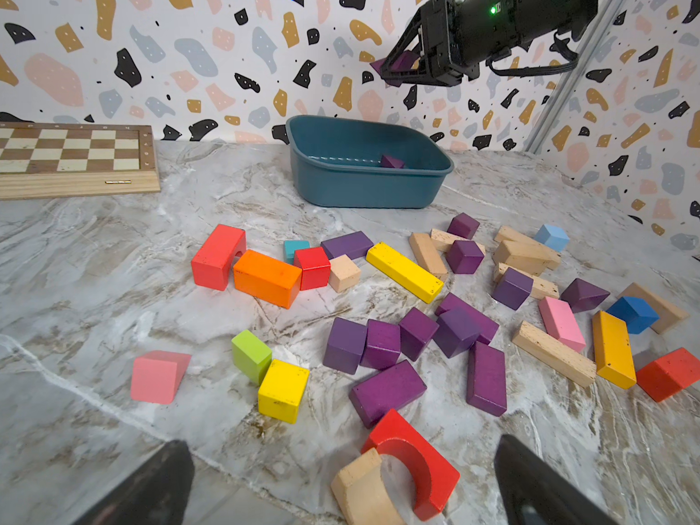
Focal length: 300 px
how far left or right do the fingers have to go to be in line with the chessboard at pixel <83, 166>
Left 29 cm.
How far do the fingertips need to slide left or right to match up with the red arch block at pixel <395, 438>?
Right 3 cm.
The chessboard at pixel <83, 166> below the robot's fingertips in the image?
No.
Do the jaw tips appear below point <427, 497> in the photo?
No.
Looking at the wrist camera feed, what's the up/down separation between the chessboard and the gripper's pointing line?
Up 4 cm.
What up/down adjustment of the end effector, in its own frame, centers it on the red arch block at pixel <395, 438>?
Down 9 cm.
